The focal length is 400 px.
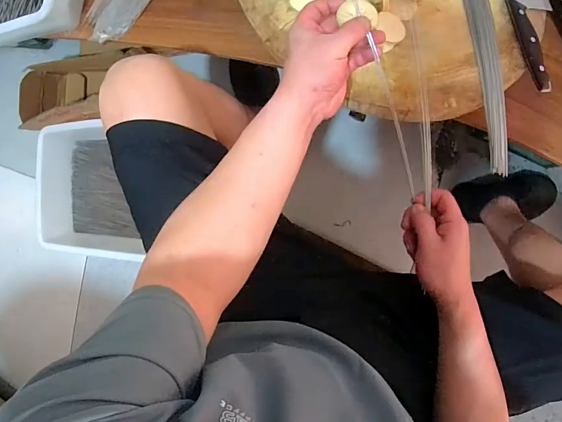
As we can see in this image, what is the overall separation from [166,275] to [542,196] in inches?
29.79

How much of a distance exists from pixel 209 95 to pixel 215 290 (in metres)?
0.285

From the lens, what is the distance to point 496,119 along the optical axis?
44.4 centimetres

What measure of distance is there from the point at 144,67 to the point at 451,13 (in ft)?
1.318

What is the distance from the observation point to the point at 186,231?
0.339 m

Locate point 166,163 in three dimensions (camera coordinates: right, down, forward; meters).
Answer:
(-0.130, -0.055, 0.442)

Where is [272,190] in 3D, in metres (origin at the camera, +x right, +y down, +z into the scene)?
(-0.008, -0.019, 0.373)

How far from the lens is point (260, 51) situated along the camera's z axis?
573mm

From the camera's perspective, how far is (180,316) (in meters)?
0.299

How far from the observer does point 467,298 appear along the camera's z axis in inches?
15.64

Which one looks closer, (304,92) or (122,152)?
(304,92)

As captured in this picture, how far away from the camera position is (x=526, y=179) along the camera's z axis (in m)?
0.737

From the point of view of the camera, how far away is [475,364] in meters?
0.373

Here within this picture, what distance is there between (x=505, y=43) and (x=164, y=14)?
0.529 metres

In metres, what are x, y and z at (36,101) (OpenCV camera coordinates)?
(-0.608, -0.293, 0.850)

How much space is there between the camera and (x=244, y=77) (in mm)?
797

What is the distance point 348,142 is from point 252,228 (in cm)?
54.6

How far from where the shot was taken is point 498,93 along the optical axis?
44.2 centimetres

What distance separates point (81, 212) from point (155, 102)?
0.718 m
